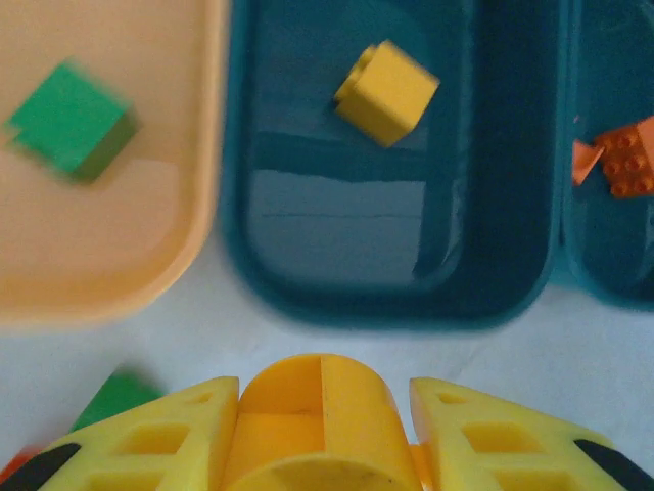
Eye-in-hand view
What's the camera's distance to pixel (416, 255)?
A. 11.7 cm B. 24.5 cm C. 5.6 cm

B

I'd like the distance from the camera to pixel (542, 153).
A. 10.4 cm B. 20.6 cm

B

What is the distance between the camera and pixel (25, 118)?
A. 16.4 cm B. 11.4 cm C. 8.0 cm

A

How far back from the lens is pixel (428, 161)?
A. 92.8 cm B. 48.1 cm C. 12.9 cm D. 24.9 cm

D

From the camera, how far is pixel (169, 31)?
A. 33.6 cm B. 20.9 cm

B

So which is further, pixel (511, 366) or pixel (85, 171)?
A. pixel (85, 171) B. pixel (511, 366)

B

